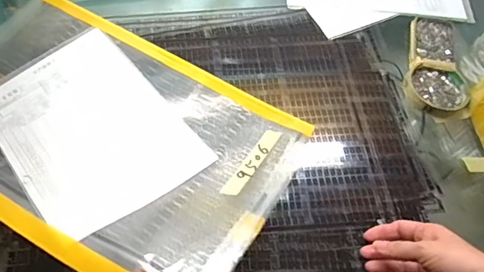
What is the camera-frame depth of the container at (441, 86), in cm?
58.6
